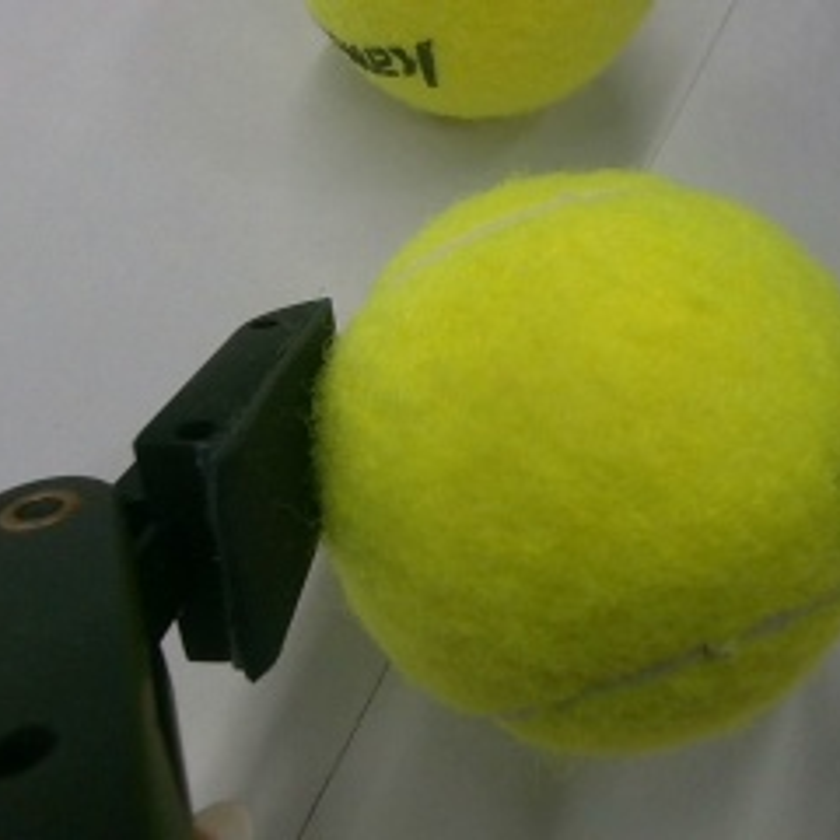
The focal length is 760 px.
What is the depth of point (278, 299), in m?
0.13
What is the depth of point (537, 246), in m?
0.07
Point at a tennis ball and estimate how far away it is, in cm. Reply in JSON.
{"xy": [607, 453], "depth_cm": 5.8}
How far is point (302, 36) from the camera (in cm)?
15.3
